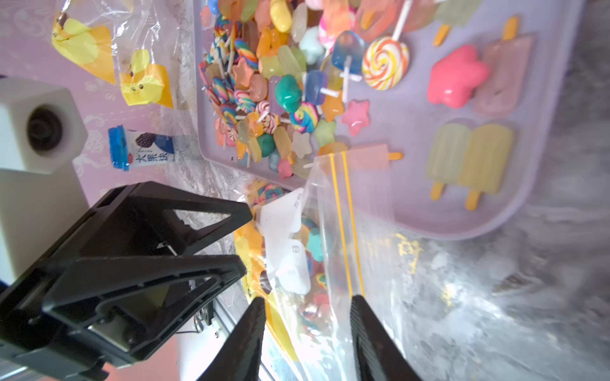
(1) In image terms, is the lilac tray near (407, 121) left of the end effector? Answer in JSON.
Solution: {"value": false}
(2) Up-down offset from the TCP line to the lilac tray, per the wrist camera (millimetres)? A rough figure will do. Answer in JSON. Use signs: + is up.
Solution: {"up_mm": 65}
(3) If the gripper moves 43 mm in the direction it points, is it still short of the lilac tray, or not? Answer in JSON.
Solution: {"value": true}
